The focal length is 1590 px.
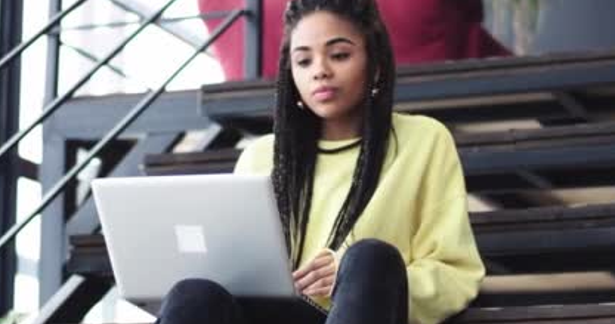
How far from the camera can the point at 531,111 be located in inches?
123

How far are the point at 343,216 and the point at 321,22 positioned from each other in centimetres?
30

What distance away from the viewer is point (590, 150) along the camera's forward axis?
273 cm

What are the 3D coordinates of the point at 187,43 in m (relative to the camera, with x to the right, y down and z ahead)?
(-0.37, -0.37, 4.91)

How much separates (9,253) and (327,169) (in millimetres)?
1640

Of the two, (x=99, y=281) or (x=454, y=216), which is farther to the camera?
(x=99, y=281)

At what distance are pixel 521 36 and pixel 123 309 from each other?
2.58 metres

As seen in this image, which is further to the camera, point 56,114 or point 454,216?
point 56,114

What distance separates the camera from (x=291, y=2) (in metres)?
2.44

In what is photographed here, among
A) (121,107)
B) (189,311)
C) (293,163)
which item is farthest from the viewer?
(121,107)

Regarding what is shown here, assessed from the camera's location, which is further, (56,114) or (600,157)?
(56,114)

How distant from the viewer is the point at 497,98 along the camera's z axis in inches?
122

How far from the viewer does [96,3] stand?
4.31 metres

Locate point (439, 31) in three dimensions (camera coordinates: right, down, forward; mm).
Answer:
(348, -342, 4188)

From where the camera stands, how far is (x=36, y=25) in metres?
3.92

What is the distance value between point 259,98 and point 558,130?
2.12 feet

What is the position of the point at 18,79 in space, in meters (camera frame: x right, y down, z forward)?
(-0.71, -0.20, 3.87)

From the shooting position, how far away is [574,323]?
2.23 meters

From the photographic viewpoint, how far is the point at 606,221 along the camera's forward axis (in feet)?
8.32

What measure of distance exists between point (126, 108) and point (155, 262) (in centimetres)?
133

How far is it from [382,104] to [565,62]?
0.67m

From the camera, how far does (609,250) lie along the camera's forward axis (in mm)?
2533

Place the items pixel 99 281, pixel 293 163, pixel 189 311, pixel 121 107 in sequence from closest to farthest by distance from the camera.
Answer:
pixel 189 311
pixel 293 163
pixel 99 281
pixel 121 107
